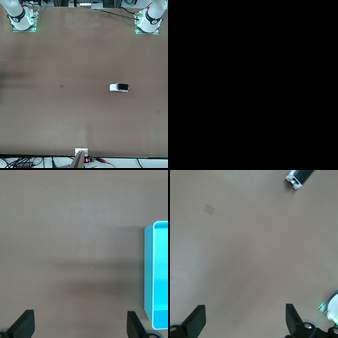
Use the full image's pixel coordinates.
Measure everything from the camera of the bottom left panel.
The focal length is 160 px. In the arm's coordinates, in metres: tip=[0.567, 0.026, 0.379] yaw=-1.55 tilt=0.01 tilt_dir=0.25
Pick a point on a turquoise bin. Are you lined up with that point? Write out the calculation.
Turquoise bin: pixel (147, 273)
Spot straight below the gripper: (88, 263)
Offset right in the image ~ 0.188 m
Offset up in the image ~ -0.030 m
Image right, in the arm's axes = (cos(yaw), sin(yaw)) = (cos(-1.55), sin(-1.55)) = (0.021, -1.000)
Image up, in the arm's axes = (-sin(yaw), cos(yaw)) = (1.000, 0.021)
Move = offset right * image right + offset up * image up = 0.188 * (0.021, -1.000) + (-0.030) * (1.000, 0.021) = (-0.026, -0.189) m
Goal = tip + move = (0.567, 0.026) + (-0.026, -0.189) = (0.541, -0.163) m
Length of the move = sqrt((-0.026)**2 + (-0.189)**2) = 0.191 m
Lined up (within 0.02 m)? 0.191 >= 0.02, so no
